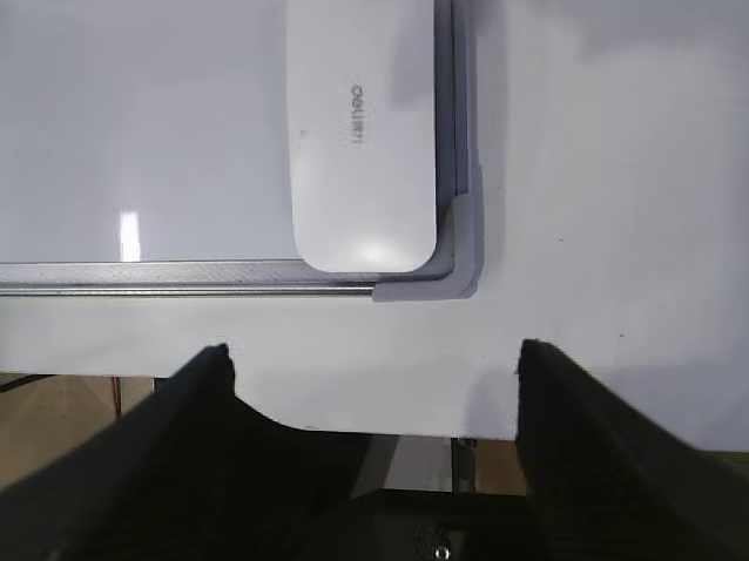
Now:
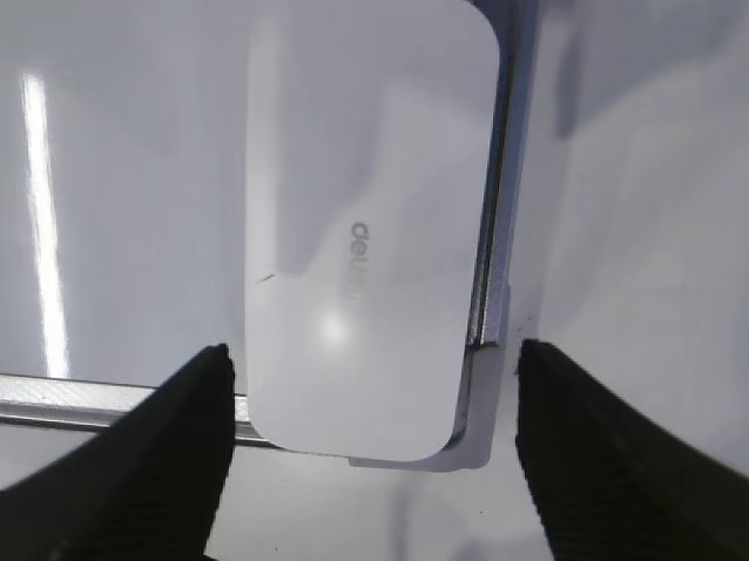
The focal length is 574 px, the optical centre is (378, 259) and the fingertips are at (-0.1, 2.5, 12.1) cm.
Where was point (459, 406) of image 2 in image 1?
[445, 241]
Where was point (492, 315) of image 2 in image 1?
[463, 170]
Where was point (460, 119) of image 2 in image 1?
out of view
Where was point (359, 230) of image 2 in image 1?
[357, 90]
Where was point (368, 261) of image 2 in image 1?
[364, 111]
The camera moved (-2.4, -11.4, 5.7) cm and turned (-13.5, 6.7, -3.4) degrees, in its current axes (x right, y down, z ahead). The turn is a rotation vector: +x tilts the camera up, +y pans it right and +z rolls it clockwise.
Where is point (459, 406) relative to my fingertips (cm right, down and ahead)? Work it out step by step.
Match in image 1: (445, 241)
Lens distortion: small
Without the rotation = (445, 241) rotated by (13.5, -6.7, 3.4) degrees = (384, 105)
Shift in y = 105 - 406 = -301 px
Pixels from centre = 105 - 259 = -154 px
Depth = (focal length × move down - pixels from centre × move ahead) / shift = (574 × (-11.4) - (-154) × 5.7) / (-301) = (-6543.6 - (-877.8)) / (-301) = -5665.8 / (-301) = 18.8 cm
Right of the camera = (x - centre x) × depth / focal length = (459 - 378) × 18.8 / 574 = 2.7 cm
Down from the camera = (y - centre y) × depth / focal length = (406 - 259) × 18.8 / 574 = 4.8 cm
Offset = (right, down, depth) - fingertips = (2.7, 4.8, 18.8) - (-0.1, 2.5, 12.1) = (2.8, 2.3, 6.7) cm
Between the fingers? no
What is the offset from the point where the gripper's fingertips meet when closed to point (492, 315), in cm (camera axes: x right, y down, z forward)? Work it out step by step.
Match in image 1: (463, 170)
Lens distortion: small
Without the rotation = (463, 170) rotated by (13.5, -6.7, 3.4) degrees = (408, 29)
Shift in y = 29 - 315 = -286 px
Pixels from centre = 29 - 259 = -230 px
Depth = (focal length × move down - pixels from centre × move ahead) / shift = (574 × (-11.4) - (-230) × 5.7) / (-286) = (-6543.6 - (-1311)) / (-286) = -5232.6 / (-286) = 18.3 cm
Right of the camera = (x - centre x) × depth / focal length = (492 - 378) × 18.3 / 574 = 3.6 cm
Down from the camera = (y - centre y) × depth / focal length = (315 - 259) × 18.3 / 574 = 1.8 cm
Offset = (right, down, depth) - fingertips = (3.6, 1.8, 18.3) - (-0.1, 2.5, 12.1) = (3.7, -0.7, 6.2) cm
Between the fingers? no
